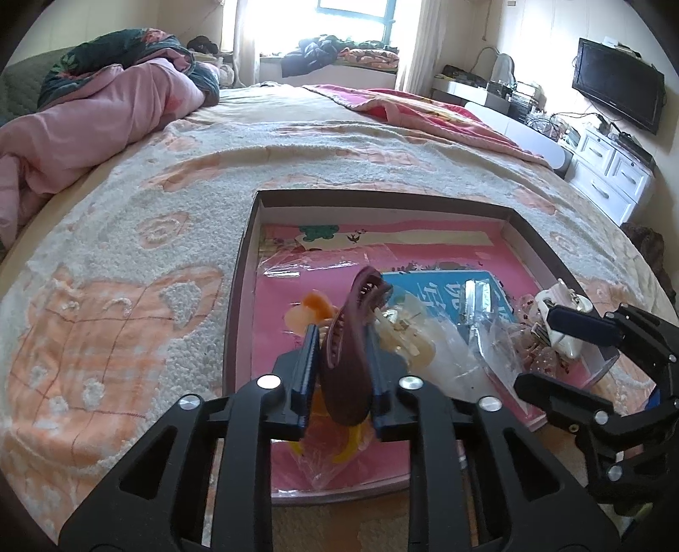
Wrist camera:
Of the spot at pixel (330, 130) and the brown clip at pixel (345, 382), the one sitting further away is the spot at pixel (330, 130).
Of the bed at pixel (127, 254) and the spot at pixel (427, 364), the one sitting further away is the bed at pixel (127, 254).
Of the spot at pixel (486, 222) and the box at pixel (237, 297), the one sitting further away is the spot at pixel (486, 222).
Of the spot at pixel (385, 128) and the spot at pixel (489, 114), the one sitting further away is the spot at pixel (489, 114).
